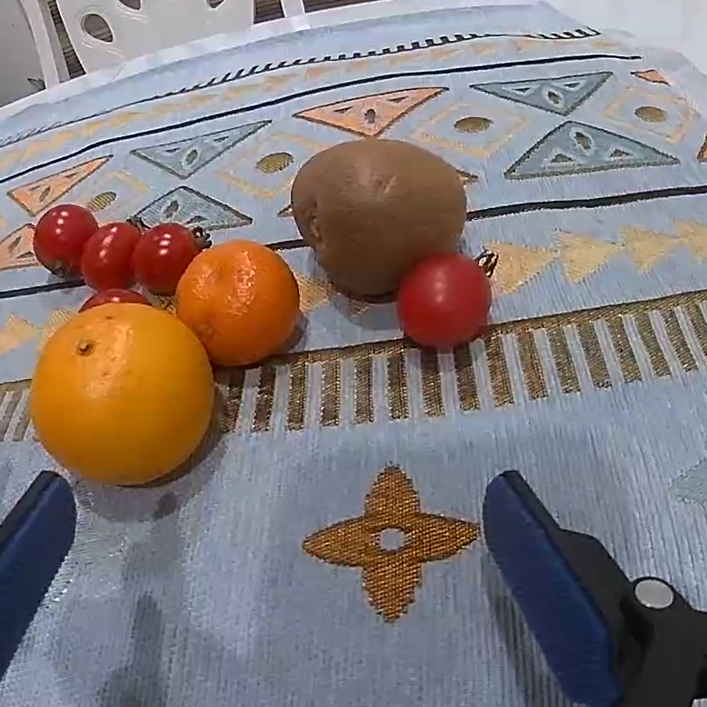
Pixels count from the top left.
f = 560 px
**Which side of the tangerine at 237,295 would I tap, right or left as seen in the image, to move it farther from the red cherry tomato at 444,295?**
Right

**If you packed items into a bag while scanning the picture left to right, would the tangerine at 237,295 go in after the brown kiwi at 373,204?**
No

